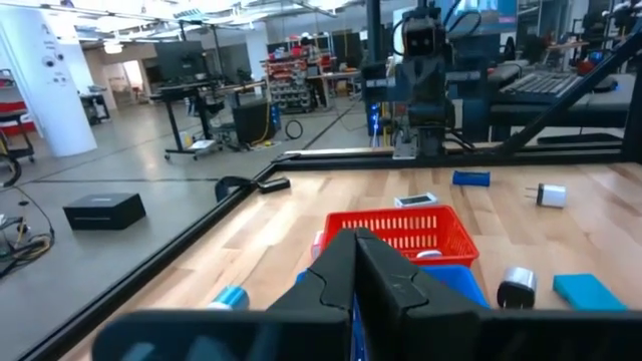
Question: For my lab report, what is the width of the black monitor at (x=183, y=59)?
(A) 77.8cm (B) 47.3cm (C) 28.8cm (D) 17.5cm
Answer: (B)

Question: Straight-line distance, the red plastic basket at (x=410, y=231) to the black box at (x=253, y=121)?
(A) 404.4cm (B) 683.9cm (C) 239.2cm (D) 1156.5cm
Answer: (A)

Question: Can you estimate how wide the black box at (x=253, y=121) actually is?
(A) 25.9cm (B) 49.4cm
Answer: (B)

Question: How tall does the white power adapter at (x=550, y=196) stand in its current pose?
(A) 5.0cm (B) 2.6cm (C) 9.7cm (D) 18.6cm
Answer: (B)

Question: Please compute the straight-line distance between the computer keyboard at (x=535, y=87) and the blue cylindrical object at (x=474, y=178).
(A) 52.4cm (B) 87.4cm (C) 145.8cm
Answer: (A)

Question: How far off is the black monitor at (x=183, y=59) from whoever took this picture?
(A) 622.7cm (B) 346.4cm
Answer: (B)

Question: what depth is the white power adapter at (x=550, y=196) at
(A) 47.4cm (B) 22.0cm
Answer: (A)

